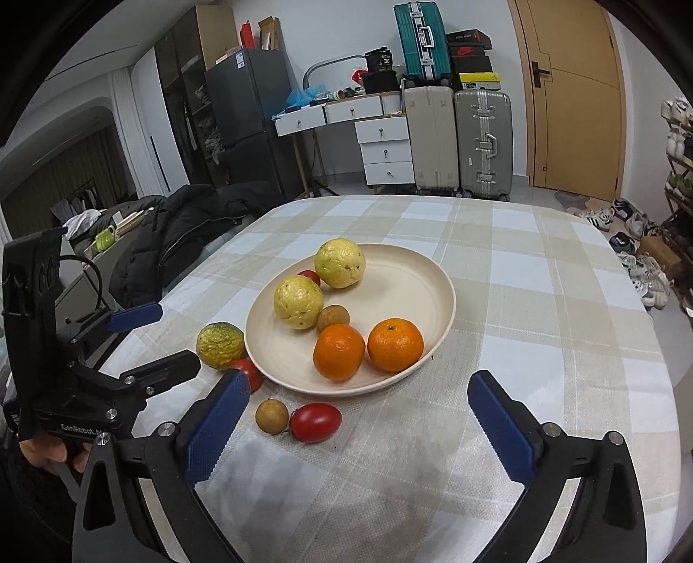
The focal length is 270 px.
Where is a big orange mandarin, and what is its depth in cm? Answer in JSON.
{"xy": [340, 347], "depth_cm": 19.6}
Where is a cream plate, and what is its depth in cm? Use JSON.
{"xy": [403, 284], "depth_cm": 29.7}
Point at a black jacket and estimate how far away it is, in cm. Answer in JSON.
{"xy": [198, 214], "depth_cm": 73.9}
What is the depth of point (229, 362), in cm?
22.7
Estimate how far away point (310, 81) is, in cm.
221.8
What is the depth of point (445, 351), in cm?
22.4
